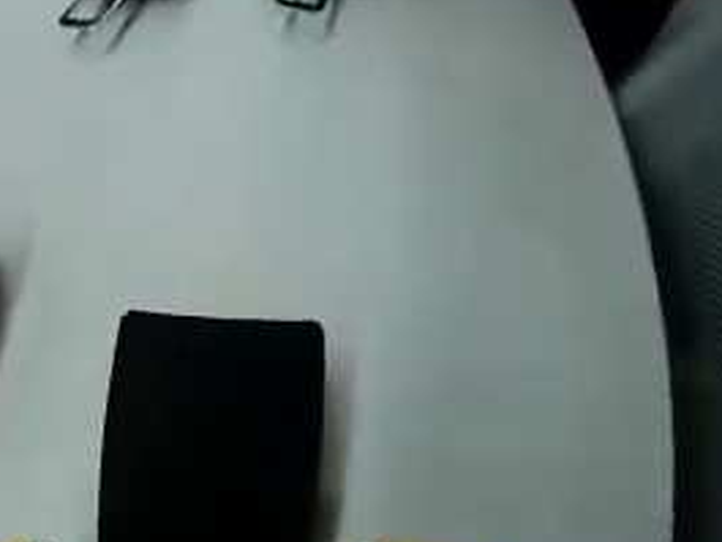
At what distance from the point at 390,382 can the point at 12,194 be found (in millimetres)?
141

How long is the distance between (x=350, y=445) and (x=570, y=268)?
9.8cm

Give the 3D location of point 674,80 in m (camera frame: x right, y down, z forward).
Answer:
(0.146, -0.081, 0.222)

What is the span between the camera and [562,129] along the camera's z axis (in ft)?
0.736

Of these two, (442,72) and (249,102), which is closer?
(249,102)

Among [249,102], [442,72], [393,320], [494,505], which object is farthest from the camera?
[442,72]

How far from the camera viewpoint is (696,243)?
20.7 centimetres

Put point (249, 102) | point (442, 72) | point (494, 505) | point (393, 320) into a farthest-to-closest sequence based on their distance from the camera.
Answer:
1. point (442, 72)
2. point (249, 102)
3. point (393, 320)
4. point (494, 505)

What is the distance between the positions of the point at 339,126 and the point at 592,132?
4.32 inches

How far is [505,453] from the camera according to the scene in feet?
0.516

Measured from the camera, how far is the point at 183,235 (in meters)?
0.174

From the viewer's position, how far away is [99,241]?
168 mm

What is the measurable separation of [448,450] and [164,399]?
0.262ft

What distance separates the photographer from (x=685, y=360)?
197mm

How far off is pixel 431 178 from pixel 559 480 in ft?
0.353

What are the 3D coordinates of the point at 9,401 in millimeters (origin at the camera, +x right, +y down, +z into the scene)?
(-98, 39, 139)

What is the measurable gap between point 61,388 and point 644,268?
0.659 ft

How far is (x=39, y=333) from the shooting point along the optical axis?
5.93 inches

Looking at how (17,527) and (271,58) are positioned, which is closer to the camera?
(17,527)

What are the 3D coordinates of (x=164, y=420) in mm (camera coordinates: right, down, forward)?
(-42, 33, 117)

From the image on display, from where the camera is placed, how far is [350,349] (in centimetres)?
16.5

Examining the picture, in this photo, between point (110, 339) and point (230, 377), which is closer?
point (230, 377)

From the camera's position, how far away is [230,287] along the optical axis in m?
0.168
